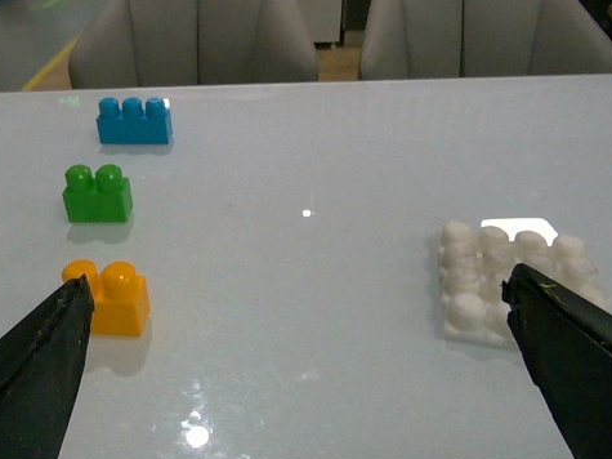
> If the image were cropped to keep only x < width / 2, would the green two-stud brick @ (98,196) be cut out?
no
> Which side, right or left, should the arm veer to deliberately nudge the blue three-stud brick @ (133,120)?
left
